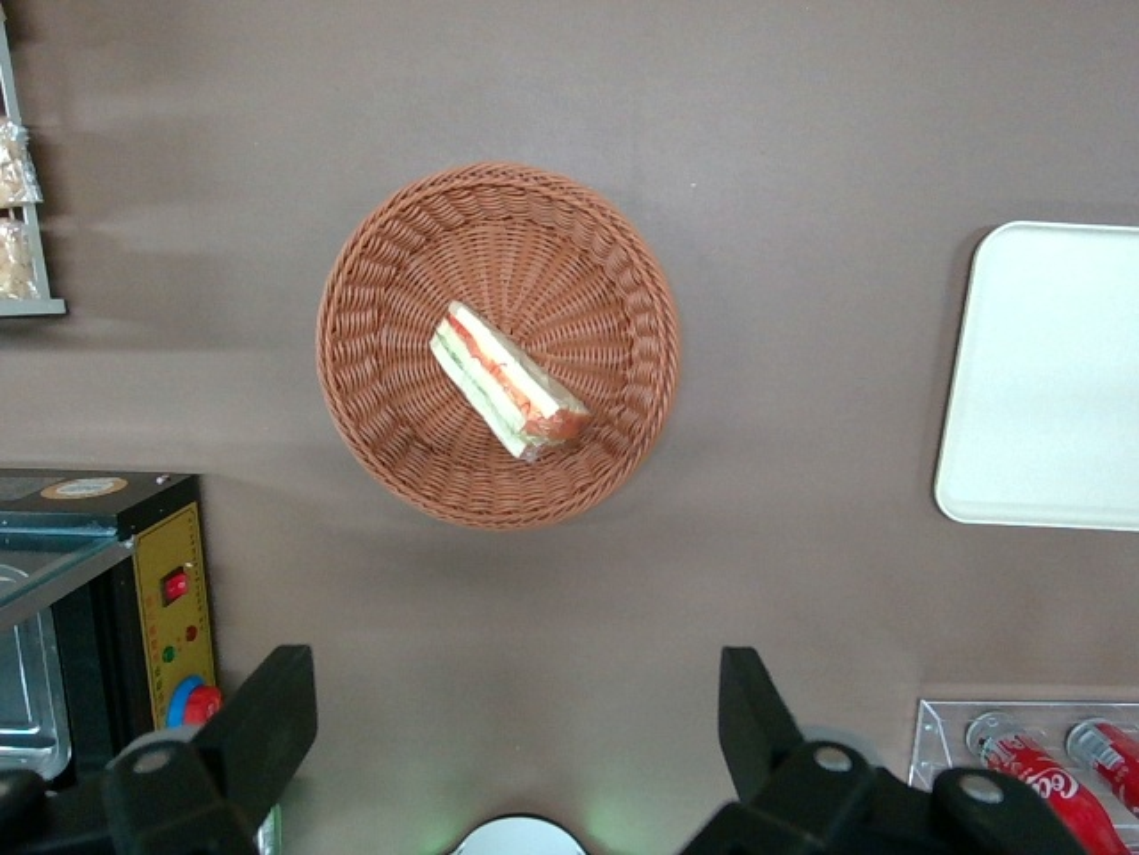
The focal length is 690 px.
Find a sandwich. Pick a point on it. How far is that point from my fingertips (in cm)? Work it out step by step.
Where the fingertips would meet: at (523, 658), depth ≈ 16.3 cm
Sandwich: at (508, 380), depth ≈ 51.8 cm
Ahead = object depth - fingertip depth = 51.8 - 16.3 = 35.5 cm
Right of the fingertips ≈ -3.7 cm
Down from the fingertips ≈ -9.5 cm
Straight-line distance = sqrt(ahead^2 + right^2 + down^2) = sqrt(35.5^2 + (-3.7)^2 + (-9.5)^2) = 36.9 cm
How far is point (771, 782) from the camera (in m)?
0.100
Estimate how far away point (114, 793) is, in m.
0.098
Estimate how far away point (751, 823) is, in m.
0.085
